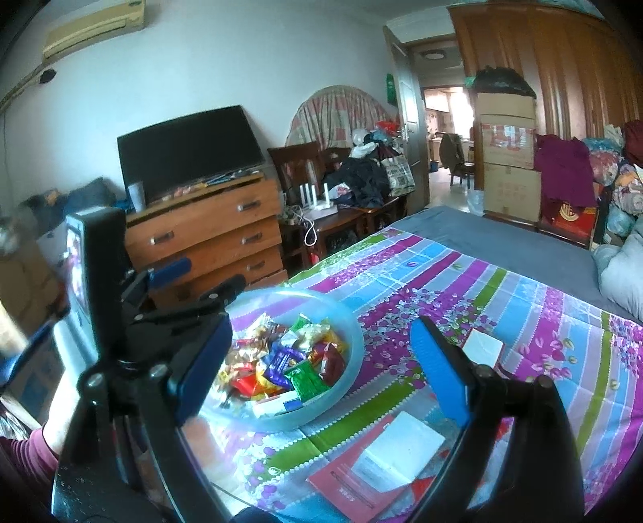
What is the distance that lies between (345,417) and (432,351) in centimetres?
37.2

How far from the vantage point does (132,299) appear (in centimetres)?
17.0

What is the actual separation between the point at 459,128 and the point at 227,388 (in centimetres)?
535.5

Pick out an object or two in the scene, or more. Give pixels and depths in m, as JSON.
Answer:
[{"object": "white card", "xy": [374, 463], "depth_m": 0.174}, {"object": "white-topped box", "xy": [482, 346], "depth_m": 0.313}]

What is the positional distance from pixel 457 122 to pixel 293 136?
160.12 inches

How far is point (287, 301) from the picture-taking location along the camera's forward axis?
568mm

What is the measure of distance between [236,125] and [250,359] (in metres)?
1.463

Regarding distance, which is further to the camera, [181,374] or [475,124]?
[475,124]

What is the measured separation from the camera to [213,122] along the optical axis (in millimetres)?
1307

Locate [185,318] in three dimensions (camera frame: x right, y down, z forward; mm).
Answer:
(-91, 43, 150)

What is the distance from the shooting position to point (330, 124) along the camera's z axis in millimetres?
1887

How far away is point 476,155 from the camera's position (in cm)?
159.3

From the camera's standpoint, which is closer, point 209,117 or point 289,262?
point 209,117

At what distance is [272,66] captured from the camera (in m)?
1.459

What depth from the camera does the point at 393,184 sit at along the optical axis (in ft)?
6.424

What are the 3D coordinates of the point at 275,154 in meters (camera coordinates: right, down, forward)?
(-0.291, -0.711, 1.625)

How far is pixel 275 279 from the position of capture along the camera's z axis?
147.7cm

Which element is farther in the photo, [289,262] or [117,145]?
[289,262]
